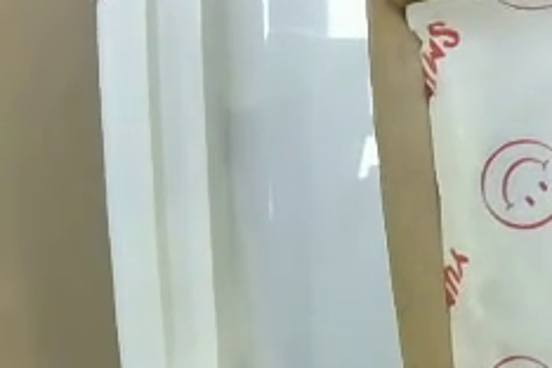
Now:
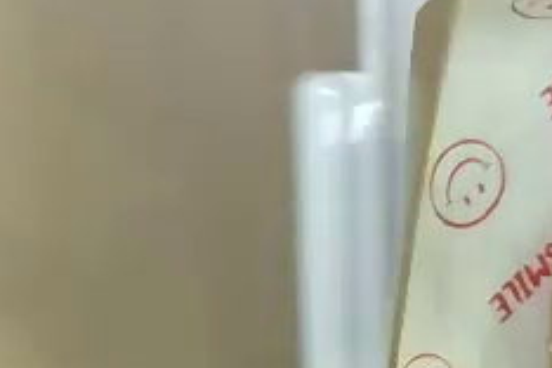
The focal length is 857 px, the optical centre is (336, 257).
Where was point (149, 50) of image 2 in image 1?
out of view
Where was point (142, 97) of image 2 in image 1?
out of view
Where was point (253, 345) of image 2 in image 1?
[88, 346]
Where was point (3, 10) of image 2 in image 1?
out of view
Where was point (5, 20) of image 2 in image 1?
out of view
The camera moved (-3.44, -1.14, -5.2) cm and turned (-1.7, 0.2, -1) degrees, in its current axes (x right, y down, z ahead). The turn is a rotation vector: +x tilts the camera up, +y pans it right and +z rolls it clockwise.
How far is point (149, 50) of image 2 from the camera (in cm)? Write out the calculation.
Match in image 1: out of view, so can't triangulate
Depth by eye ≈ 22.3 cm
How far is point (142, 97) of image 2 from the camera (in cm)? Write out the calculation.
Match in image 1: out of view, so can't triangulate
Depth by eye ≈ 22.6 cm
